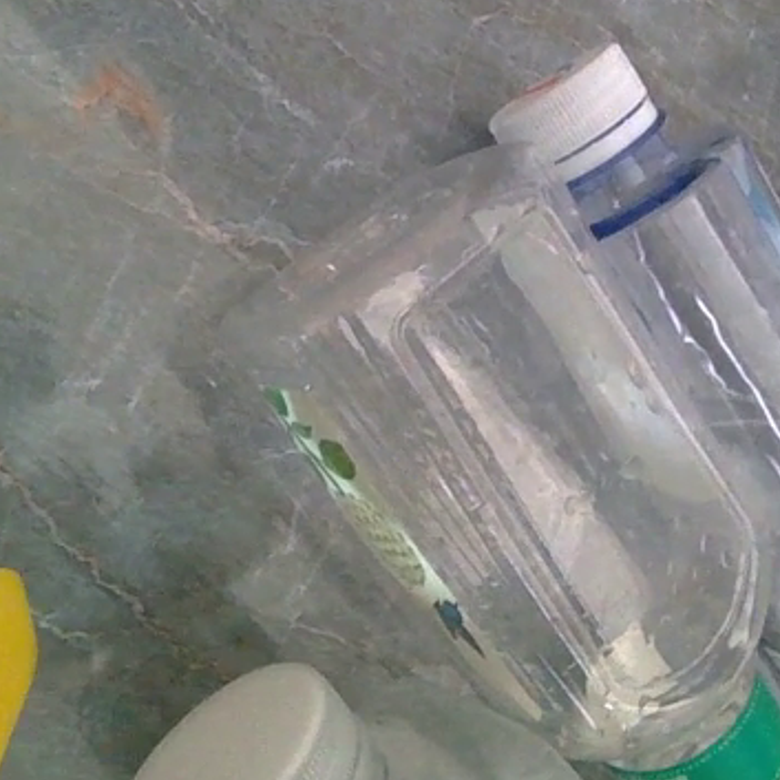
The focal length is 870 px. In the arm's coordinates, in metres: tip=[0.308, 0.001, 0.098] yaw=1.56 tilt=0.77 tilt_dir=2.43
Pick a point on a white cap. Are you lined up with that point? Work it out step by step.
White cap: at (575, 113)
Spot straight below the gripper: (219, 493)
Offset right in the image ≈ 0.057 m
Offset up in the image ≈ 0.073 m
Image right, in the arm's axes = (cos(yaw), sin(yaw)) = (cos(1.56), sin(1.56)) = (0.011, 1.000)
Image up, in the arm's axes = (-sin(yaw), cos(yaw)) = (-1.000, 0.011)
Move = offset right × image right + offset up × image up = 0.057 × (0.011, 1.000) + 0.073 × (-1.000, 0.011) = (-0.072, 0.058) m
Goal = tip + move = (0.308, 0.001) + (-0.072, 0.058) = (0.236, 0.059) m
Distance to move = √((-0.072)² + 0.058²) = 0.092 m
Lined up (within 0.02 m)? 0.092 ≥ 0.02, so no
